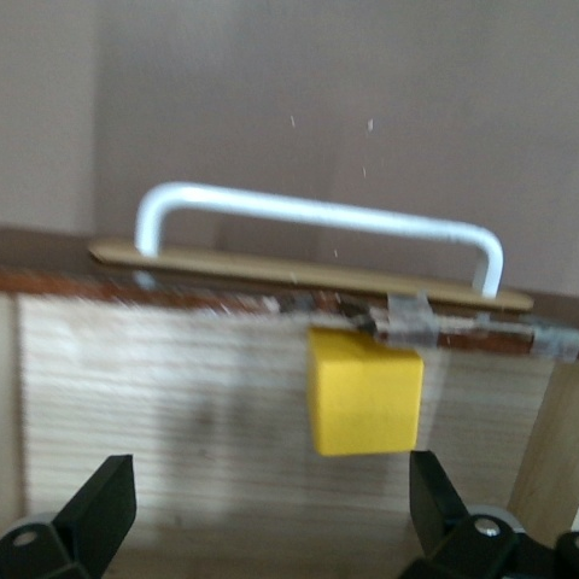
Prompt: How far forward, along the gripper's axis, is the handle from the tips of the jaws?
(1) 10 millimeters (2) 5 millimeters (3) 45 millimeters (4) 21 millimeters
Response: 3

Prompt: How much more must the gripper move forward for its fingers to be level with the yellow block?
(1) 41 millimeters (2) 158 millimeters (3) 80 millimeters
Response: 1

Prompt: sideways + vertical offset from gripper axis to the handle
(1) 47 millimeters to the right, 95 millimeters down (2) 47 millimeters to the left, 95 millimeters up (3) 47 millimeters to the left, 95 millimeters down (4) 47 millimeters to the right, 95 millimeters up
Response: 2

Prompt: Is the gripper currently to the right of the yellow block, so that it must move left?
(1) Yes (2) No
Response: 2

